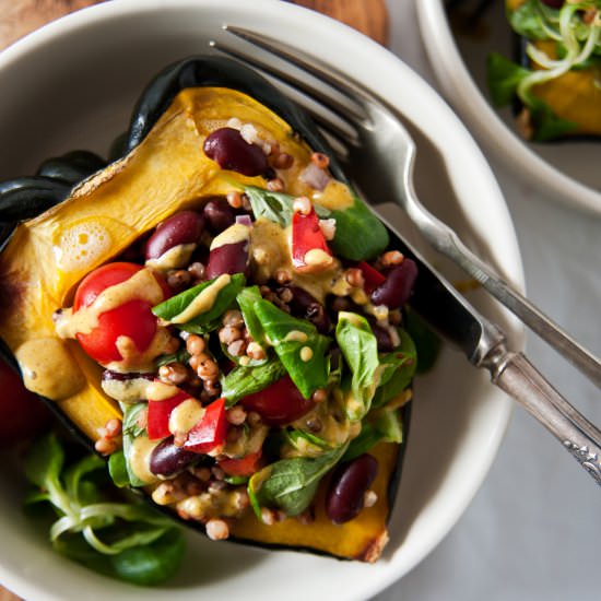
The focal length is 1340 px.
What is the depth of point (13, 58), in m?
0.355
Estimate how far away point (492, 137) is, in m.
0.390
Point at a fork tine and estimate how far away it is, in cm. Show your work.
Position in the image: (309, 68)
Edges: (224, 25), (368, 116)
Apparent span = sqrt((368 - 224)**2 + (116 - 25)**2) = 170 px
Actual span ~ 4.6 cm
Depth = focal length * actual span / apparent span = 1340 * 4.6 / 170 = 36.3 cm
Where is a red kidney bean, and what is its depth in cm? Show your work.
Position in the image: (350, 487)
Edges: (332, 520), (367, 455)
Apparent span = sqrt((367 - 332)**2 + (520 - 455)**2) = 74 px
Actual span ~ 1.9 cm
Depth = focal length * actual span / apparent span = 1340 * 1.9 / 74 = 34.4 cm
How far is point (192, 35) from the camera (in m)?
0.366
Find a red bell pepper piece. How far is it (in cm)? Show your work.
Position in the image: (309, 244)
Edges: (299, 211), (315, 270)
Apparent span = sqrt((315 - 299)**2 + (270 - 211)**2) = 61 px
Actual span ~ 1.5 cm
Depth = focal length * actual span / apparent span = 1340 * 1.5 / 61 = 33.0 cm
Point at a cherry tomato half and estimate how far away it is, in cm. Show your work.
Position in the image: (117, 317)
Edges: (114, 263), (117, 360)
Apparent span = sqrt((117 - 114)**2 + (360 - 263)**2) = 97 px
Actual span ~ 2.3 cm
Depth = focal length * actual span / apparent span = 1340 * 2.3 / 97 = 31.8 cm
